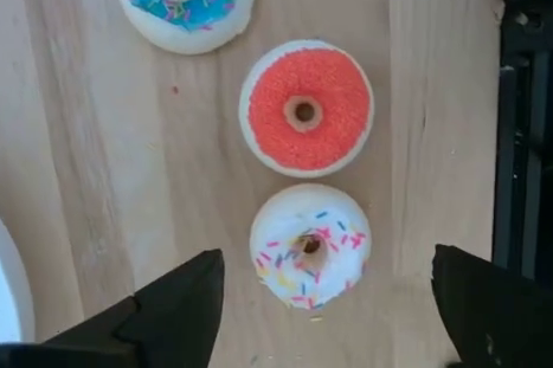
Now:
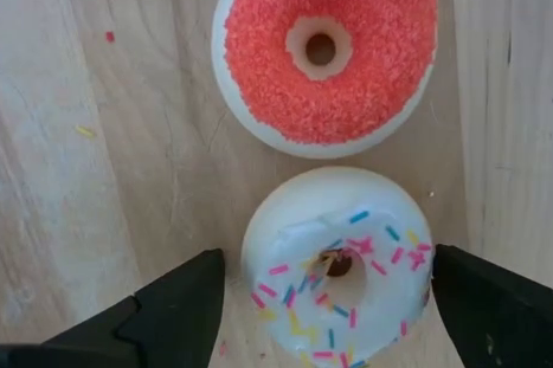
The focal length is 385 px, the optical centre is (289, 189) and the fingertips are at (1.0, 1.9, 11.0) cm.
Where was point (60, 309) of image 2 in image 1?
[122, 260]
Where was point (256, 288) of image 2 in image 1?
[259, 255]
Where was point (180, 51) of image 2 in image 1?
[217, 101]
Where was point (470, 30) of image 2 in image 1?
[399, 107]
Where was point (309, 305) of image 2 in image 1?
[291, 268]
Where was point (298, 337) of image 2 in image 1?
[283, 287]
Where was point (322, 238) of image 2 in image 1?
[299, 227]
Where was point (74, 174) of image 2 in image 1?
[141, 172]
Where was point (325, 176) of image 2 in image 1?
[301, 190]
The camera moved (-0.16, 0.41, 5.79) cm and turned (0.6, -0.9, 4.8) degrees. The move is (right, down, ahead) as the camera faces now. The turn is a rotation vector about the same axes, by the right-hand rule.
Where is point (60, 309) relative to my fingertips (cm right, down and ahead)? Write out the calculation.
In image 1: (122, 260)
Lens distortion: small
With the camera's turn undone = (122, 260) rotated by (-0.6, 0.9, -4.8) degrees = (135, 277)
Parallax in x = 135 - 60 = 75 px
Pixels from centre = 135 - 289 = -154 px
Depth = (focal length * move right - pixels from centre * move ahead) / parallax = (385 * (-0.16) - (-154) * 5.79) / 75 = (-61.6 - (-891.66)) / 75 = 830.06 / 75 = 11.1 cm
Right of the camera = (x - centre x) * depth / focal length = (60 - 289) * 11.1 / 385 = -6.6 cm
Down from the camera = (y - centre y) * depth / focal length = (309 - 189) * 11.1 / 385 = 3.5 cm
Offset = (right, down, depth) - fingertips = (-6.6, 3.5, 11.1) - (1.0, 1.9, 11.0) = (-7.6, 1.6, 0.1) cm
Between the fingers? no
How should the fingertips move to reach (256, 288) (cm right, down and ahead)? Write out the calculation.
In image 1: (259, 255)
Lens distortion: small
With the camera's turn undone = (259, 255) rotated by (-0.6, 0.9, -4.8) degrees = (271, 261)
Parallax in y = 261 - 288 = -27 px
Pixels from centre = 261 - 189 = 72 px
Depth = (focal length * move down - pixels from centre * move ahead) / parallax = (385 * 0.41 - 72 * 5.79) / (-27) = (157.85 - 416.88) / (-27) = -259.03 / (-27) = 9.6 cm
Right of the camera = (x - centre x) * depth / focal length = (256 - 289) * 9.6 / 385 = -0.8 cm
Down from the camera = (y - centre y) * depth / focal length = (288 - 189) * 9.6 / 385 = 2.5 cm
Offset = (right, down, depth) - fingertips = (-0.8, 2.5, 9.6) - (1.0, 1.9, 11.0) = (-1.8, 0.6, -1.4) cm
Between the fingers? yes
